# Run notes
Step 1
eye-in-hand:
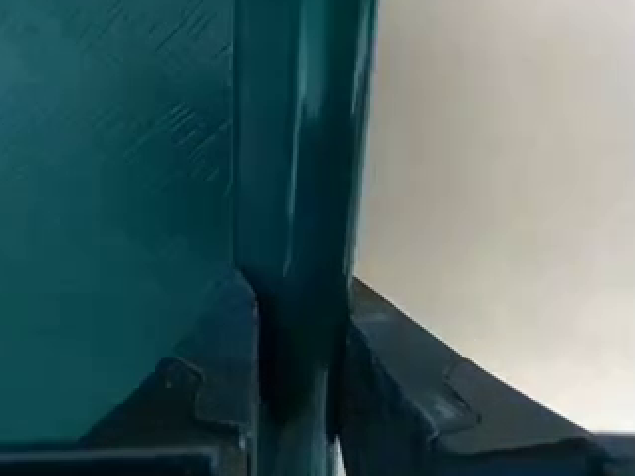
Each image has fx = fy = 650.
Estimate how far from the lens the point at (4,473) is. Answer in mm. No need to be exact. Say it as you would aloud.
Thirty-two millimetres
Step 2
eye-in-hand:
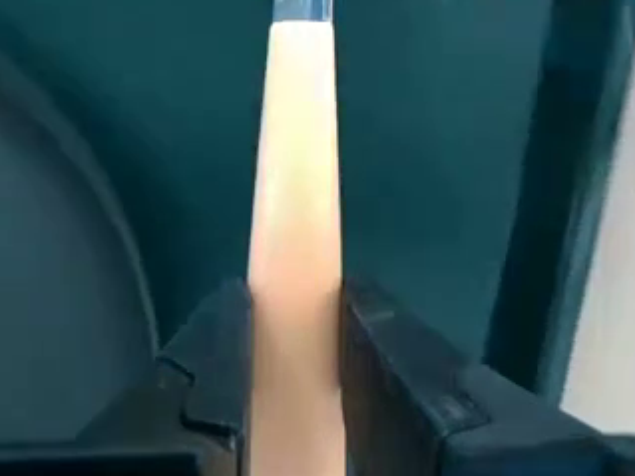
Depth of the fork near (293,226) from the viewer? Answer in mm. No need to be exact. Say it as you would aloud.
One hundred two millimetres
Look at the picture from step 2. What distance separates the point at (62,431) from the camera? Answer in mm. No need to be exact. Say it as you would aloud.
Two hundred thirty millimetres
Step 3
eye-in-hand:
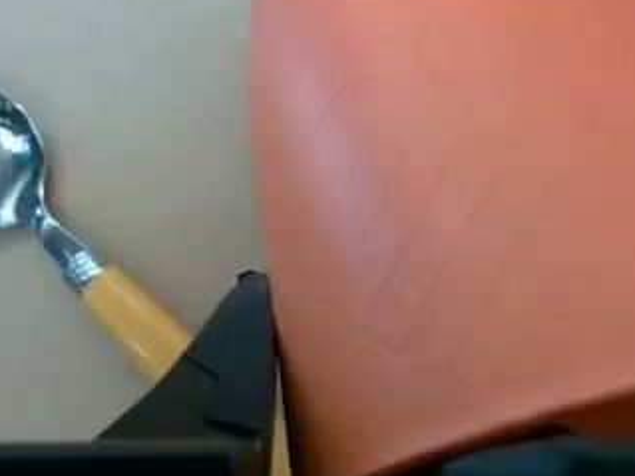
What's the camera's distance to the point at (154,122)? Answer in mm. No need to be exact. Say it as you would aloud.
One hundred fifty-one millimetres
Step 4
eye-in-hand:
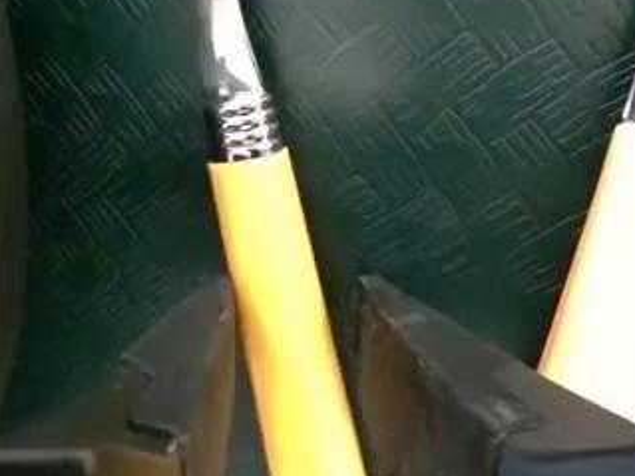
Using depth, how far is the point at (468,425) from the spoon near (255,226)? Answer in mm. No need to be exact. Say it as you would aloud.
Forty-six millimetres
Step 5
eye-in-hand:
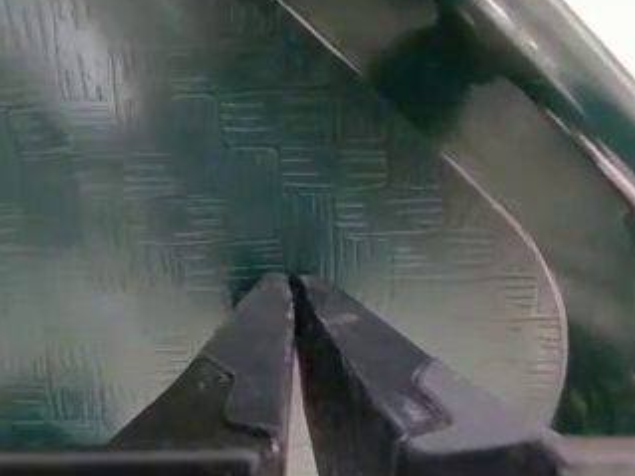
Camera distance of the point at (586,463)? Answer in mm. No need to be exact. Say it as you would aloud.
Thirty-eight millimetres
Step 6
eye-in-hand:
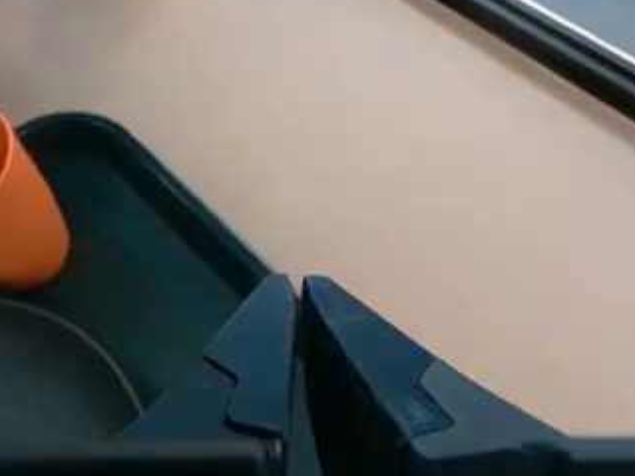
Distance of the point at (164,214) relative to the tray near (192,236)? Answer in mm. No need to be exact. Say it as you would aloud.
Thirty millimetres
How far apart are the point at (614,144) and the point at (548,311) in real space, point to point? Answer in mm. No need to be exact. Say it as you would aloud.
One hundred twenty-two millimetres
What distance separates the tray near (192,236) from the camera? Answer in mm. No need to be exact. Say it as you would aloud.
Four hundred two millimetres
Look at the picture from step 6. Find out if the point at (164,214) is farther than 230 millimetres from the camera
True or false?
True
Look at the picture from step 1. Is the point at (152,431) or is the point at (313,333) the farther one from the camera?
The point at (313,333)
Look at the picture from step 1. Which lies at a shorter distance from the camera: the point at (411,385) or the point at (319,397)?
The point at (411,385)
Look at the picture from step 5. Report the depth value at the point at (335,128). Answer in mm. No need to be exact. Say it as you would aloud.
Ninety-nine millimetres
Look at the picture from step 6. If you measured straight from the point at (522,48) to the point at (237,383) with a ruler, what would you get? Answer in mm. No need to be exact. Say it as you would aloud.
Four hundred thirty-three millimetres
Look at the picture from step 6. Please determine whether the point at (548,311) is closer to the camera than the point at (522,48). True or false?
True
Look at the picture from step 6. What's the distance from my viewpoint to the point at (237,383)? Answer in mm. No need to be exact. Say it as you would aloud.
Sixty-eight millimetres
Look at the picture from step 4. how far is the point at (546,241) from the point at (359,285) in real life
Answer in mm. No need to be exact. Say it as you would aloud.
Thirty millimetres
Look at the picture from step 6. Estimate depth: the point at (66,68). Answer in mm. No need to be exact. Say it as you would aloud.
Five hundred ten millimetres
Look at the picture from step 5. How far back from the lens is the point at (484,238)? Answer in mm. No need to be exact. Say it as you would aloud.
One hundred eight millimetres
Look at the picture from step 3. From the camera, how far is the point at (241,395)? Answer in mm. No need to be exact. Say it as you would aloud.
Sixty-six millimetres
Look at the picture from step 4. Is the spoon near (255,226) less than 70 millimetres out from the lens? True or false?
False
